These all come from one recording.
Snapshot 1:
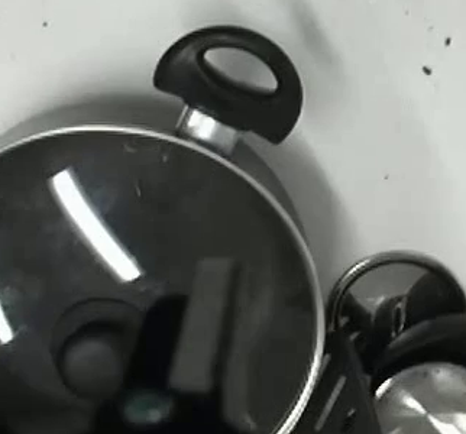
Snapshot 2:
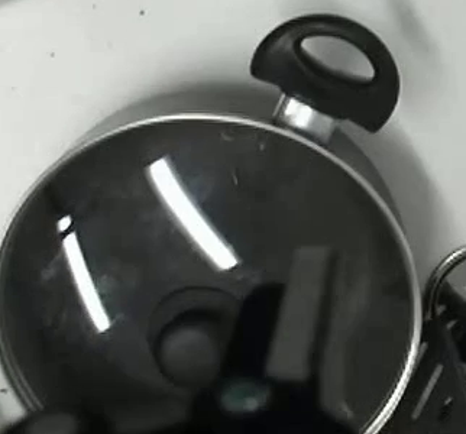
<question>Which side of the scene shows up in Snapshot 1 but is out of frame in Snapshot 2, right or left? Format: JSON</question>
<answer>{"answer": "right"}</answer>
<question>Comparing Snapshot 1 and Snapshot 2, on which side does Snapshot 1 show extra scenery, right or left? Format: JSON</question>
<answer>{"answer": "right"}</answer>
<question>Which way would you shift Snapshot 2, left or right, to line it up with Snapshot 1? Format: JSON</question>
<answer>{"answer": "left"}</answer>
